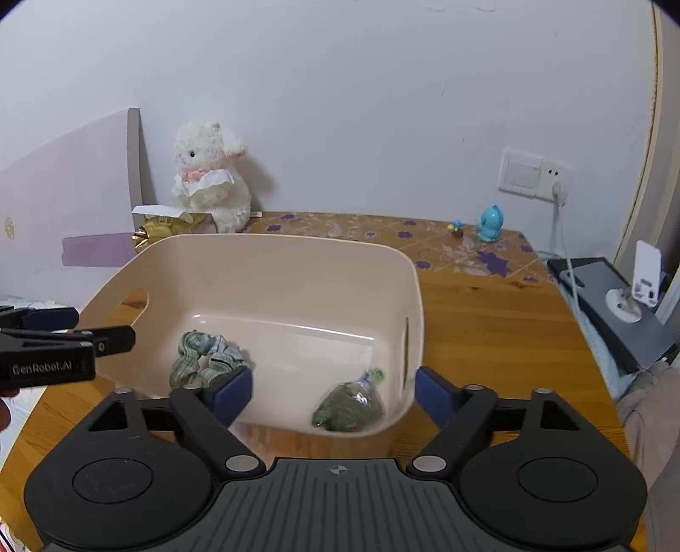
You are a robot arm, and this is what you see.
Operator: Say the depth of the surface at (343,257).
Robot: Maybe 31.9 cm.
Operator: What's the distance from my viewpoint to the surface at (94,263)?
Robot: It's about 66.9 cm away.
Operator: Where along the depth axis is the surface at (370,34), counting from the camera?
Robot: I'd estimate 41.3 cm.
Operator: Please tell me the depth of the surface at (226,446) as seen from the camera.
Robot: It's roughly 6.3 cm from the lens.
